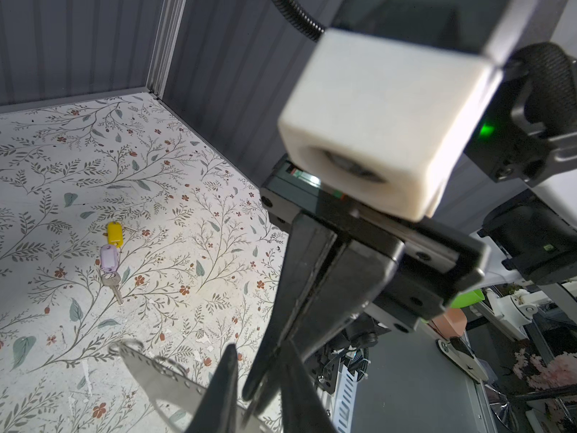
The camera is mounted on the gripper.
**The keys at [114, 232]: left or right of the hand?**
left

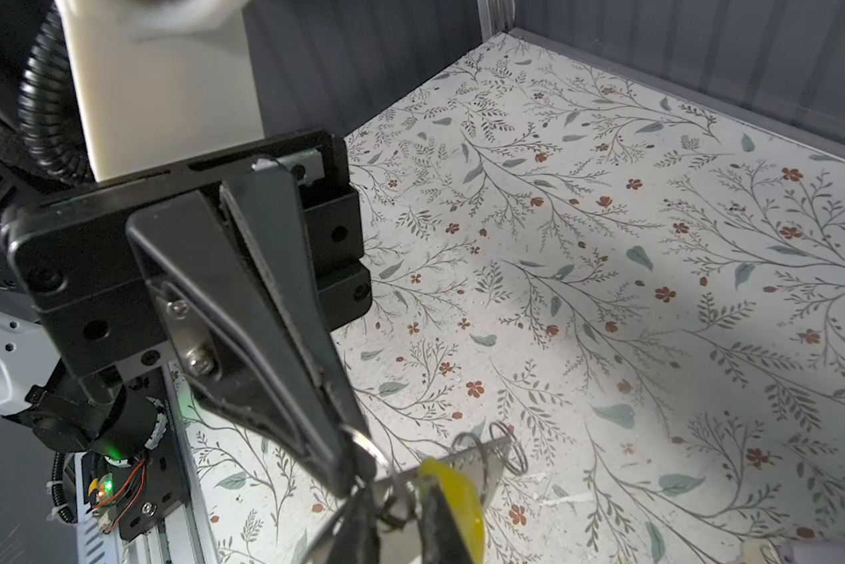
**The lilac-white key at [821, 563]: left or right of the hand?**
right

